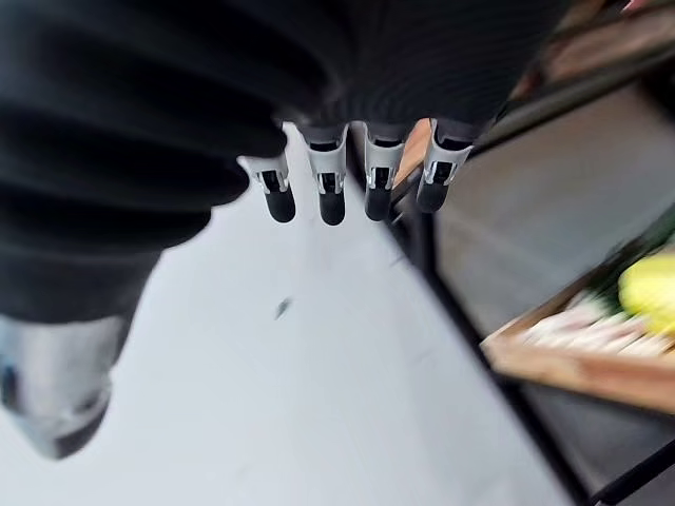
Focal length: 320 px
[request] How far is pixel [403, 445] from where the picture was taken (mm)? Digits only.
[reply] 584
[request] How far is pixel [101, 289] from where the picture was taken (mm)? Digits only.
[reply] 94
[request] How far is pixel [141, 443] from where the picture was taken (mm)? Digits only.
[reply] 564
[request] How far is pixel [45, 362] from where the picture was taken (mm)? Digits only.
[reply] 107
